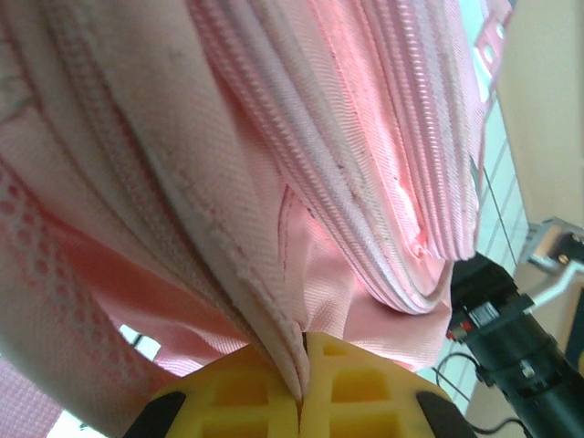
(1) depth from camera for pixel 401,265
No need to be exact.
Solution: about 14 cm
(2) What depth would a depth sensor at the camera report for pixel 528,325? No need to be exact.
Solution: about 27 cm
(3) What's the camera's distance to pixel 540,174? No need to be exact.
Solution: about 69 cm
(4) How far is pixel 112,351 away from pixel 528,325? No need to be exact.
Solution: about 30 cm
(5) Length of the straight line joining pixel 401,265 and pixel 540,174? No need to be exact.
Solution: about 72 cm
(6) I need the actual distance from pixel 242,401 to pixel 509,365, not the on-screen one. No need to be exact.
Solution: about 28 cm
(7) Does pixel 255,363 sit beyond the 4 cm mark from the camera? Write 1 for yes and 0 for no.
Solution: 1
